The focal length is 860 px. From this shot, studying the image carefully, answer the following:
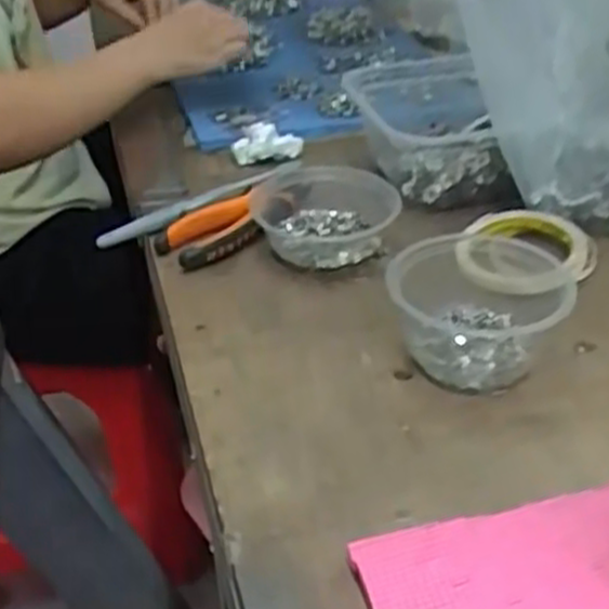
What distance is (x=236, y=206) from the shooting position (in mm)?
700

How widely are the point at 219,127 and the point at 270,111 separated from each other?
0.181 ft

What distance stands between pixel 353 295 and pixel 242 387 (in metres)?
0.129

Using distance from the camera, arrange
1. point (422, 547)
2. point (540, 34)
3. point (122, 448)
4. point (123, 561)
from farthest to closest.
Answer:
point (122, 448), point (123, 561), point (540, 34), point (422, 547)

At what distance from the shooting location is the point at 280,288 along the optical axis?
63.9 centimetres

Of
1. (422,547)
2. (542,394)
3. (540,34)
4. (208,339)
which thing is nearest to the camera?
(422,547)

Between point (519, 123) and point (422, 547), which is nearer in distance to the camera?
point (422, 547)

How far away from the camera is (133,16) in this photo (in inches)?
39.87

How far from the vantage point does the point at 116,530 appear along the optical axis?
2.917 ft

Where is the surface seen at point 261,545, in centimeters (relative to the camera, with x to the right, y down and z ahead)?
(-2.3, 12.6, 44.2)

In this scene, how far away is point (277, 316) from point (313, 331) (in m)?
0.029

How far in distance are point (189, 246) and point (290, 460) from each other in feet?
0.766

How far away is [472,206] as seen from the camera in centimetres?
72.3

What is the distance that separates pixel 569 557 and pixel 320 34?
31.09 inches

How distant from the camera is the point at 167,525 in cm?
136.0

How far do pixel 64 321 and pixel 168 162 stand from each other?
21.8 cm

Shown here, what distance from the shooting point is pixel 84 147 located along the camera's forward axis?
991 millimetres

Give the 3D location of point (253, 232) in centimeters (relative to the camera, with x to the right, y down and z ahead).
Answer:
(-4.0, -5.7, 68.1)

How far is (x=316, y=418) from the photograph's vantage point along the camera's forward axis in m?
0.516

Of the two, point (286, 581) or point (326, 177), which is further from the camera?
point (326, 177)

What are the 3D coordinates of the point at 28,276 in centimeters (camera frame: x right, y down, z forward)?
(-28.5, -2.9, 89.3)

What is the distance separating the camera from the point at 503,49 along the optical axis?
2.139 ft
